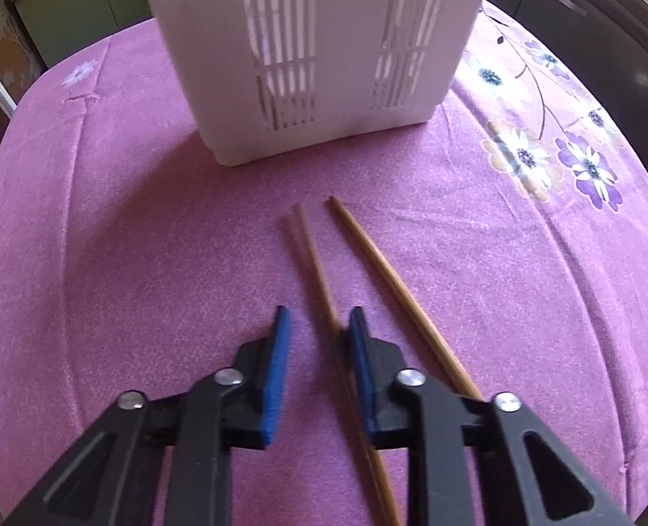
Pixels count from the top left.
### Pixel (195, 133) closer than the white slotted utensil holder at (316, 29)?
No.

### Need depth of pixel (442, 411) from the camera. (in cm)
The camera is 6.8cm from pixel (442, 411).

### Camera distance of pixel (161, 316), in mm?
129mm.

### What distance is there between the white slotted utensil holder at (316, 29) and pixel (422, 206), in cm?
roughly 9.7cm

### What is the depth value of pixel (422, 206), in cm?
Its depth is about 15.3cm.

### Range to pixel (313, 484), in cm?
I'd estimate 10.7cm.

